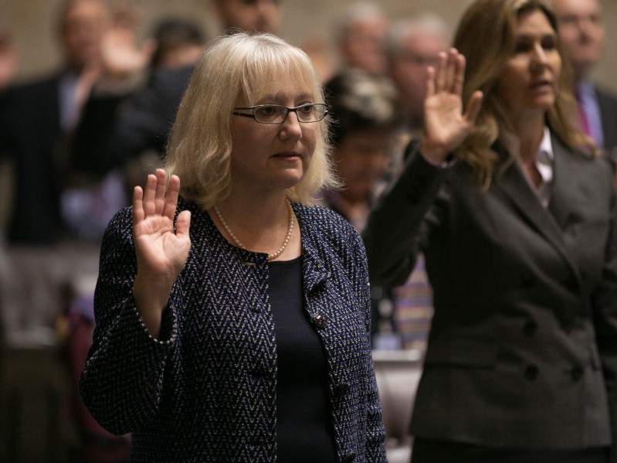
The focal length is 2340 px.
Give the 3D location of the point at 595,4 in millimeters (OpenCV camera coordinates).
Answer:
(1366, -1080, 11132)

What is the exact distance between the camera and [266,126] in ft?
15.8

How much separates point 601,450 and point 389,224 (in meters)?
0.81

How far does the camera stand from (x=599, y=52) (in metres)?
12.3

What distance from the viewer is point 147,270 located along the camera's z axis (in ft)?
14.3

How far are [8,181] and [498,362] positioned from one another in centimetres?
1026

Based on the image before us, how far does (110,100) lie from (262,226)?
6758mm

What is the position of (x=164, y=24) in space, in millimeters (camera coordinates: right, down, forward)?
(-751, -1082, 12243)

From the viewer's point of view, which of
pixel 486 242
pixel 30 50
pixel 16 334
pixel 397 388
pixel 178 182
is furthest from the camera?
pixel 30 50

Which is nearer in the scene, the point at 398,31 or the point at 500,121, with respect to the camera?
the point at 500,121

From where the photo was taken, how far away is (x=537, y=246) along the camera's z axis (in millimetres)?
5988

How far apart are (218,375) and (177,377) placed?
0.26 feet

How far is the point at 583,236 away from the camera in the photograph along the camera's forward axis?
241 inches

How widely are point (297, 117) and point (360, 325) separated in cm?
47

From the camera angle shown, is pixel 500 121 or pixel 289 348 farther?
pixel 500 121

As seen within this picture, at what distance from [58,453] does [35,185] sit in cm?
211

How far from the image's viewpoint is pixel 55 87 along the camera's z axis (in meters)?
13.0

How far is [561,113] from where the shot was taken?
6.44 m

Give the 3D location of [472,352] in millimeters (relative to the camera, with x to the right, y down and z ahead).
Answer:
(416, 307, 5925)

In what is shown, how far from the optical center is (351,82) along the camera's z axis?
895 centimetres

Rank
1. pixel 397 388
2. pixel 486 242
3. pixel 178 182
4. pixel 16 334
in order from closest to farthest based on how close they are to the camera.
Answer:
1. pixel 178 182
2. pixel 486 242
3. pixel 397 388
4. pixel 16 334

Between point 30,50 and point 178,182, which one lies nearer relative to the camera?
point 178,182

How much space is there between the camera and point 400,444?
281 inches
